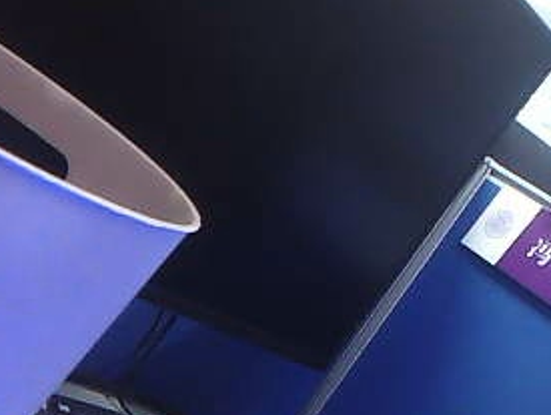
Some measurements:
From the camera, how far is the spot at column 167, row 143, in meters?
0.606
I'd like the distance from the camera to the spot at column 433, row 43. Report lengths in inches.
26.4
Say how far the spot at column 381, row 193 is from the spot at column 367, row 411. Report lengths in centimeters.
37.5
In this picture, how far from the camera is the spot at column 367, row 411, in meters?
1.020
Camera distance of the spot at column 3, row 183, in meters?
0.223
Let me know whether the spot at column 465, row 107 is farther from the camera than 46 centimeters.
yes
